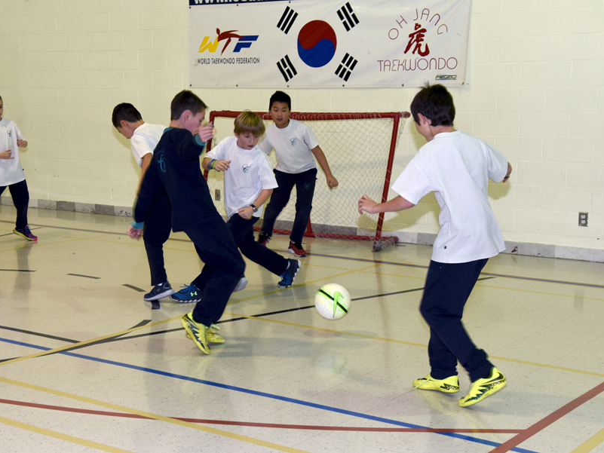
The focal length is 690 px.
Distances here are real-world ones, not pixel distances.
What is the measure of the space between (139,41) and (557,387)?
8.83 meters

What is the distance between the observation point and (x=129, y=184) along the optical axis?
11287mm

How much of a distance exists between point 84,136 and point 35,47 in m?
1.86

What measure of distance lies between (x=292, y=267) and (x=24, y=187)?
4.26 meters

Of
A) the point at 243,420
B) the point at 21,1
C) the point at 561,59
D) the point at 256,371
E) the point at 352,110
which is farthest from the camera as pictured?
the point at 21,1

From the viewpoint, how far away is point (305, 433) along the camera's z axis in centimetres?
338

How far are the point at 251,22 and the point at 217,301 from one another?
6.33 metres

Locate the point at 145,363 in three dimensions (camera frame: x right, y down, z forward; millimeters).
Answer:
(-1009, 883, 4425)

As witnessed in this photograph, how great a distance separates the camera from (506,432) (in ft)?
11.3

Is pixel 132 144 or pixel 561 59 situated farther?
pixel 561 59

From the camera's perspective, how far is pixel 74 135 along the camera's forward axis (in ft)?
38.7

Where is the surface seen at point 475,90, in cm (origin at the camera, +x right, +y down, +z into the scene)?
(213, -168, 846)

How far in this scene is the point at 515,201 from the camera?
8.39 meters

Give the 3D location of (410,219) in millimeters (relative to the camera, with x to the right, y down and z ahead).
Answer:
(1442, -90, 9141)

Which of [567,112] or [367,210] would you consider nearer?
[367,210]

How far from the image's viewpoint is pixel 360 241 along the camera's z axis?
9305mm

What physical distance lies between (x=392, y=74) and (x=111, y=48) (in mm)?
4905

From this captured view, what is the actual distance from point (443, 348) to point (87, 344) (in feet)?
8.09

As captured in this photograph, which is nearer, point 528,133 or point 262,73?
point 528,133

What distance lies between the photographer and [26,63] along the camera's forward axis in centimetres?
1209

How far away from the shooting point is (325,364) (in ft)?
14.6

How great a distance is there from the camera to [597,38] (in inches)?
302

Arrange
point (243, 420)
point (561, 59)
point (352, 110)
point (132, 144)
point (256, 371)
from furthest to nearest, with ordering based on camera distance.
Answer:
point (352, 110) → point (561, 59) → point (132, 144) → point (256, 371) → point (243, 420)
